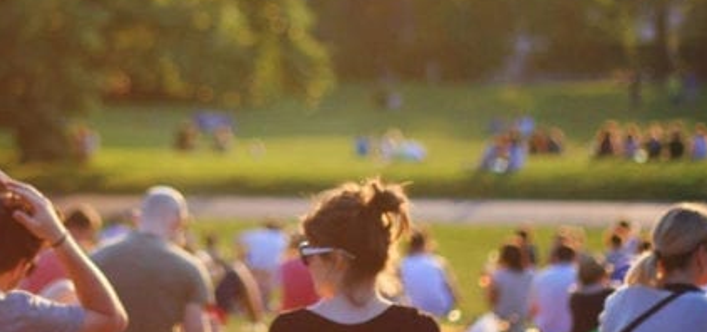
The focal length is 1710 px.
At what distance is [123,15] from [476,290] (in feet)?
40.4

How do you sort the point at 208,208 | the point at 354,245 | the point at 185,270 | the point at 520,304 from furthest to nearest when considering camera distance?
1. the point at 208,208
2. the point at 520,304
3. the point at 185,270
4. the point at 354,245

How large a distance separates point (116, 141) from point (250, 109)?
48.1 feet

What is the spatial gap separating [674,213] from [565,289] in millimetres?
8091

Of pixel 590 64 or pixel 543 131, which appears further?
pixel 590 64

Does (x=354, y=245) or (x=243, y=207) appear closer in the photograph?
(x=354, y=245)

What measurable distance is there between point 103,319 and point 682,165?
27564 mm

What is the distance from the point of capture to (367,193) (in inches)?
240

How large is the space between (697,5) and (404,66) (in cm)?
4792

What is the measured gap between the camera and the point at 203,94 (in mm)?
34174

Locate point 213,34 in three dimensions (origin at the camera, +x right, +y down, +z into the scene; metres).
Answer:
(-2.78, -2.61, 33.74)

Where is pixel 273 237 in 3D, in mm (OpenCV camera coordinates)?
(-1000, 892, 21409)

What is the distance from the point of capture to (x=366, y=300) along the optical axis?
19.9 ft

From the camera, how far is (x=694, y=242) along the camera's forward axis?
25.6ft

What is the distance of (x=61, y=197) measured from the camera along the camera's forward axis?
32.9 meters

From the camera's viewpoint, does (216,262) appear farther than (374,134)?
No

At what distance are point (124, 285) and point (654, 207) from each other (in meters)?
21.8

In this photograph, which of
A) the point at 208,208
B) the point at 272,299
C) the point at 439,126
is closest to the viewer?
the point at 272,299

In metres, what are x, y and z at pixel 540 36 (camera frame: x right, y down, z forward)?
(8.31, -5.79, 76.37)

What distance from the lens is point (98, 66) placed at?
33.6 metres

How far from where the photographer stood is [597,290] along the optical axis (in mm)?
13625

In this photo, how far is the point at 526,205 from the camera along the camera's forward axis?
32691 mm

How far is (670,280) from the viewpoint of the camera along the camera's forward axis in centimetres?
797
